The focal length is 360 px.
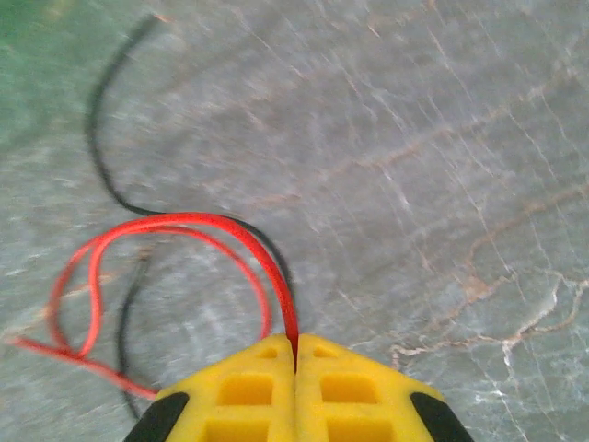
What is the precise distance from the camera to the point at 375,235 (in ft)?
0.565

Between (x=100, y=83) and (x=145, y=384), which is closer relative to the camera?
(x=145, y=384)

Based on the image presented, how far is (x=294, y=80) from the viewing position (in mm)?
187

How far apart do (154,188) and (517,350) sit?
194 millimetres

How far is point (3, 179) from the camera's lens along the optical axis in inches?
8.44

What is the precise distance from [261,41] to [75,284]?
0.552 feet

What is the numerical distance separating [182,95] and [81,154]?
0.069m

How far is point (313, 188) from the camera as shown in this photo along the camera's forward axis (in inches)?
7.08

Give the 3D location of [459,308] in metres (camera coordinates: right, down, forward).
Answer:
(0.073, 0.041, 0.162)

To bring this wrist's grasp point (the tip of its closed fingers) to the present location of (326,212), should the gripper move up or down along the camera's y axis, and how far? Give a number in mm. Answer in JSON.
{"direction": "up", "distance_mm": 38}

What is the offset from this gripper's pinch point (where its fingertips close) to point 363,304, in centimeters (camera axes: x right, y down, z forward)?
(3.0, 0.6, 7.7)

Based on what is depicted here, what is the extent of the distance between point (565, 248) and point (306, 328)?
0.400 feet

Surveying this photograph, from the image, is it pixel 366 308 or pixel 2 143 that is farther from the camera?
pixel 2 143

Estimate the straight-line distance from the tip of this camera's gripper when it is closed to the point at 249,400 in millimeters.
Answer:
24

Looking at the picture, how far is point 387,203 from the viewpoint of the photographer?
173 mm

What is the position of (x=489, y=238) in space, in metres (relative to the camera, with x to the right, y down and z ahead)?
(0.087, 0.010, 0.163)

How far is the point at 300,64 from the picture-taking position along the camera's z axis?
188 mm

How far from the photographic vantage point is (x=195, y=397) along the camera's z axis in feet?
0.202

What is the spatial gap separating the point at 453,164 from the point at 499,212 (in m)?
0.030

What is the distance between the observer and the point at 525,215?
6.34 inches

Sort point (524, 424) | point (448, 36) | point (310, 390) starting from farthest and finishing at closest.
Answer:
point (448, 36), point (524, 424), point (310, 390)

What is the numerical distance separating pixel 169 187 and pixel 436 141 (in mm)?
139

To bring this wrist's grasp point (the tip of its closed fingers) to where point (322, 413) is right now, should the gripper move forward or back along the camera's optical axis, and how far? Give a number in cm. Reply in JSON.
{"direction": "back", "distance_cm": 3.6}

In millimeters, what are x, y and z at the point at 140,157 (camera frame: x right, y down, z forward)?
(-88, -34, 199)

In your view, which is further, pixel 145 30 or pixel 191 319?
pixel 145 30

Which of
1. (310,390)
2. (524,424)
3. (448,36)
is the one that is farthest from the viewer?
(448,36)

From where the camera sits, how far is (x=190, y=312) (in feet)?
0.607
